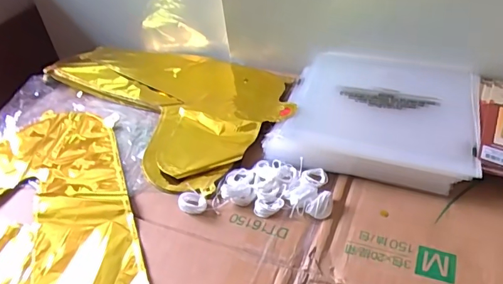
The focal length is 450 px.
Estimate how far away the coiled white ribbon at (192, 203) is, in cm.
48.4
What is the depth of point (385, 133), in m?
0.54
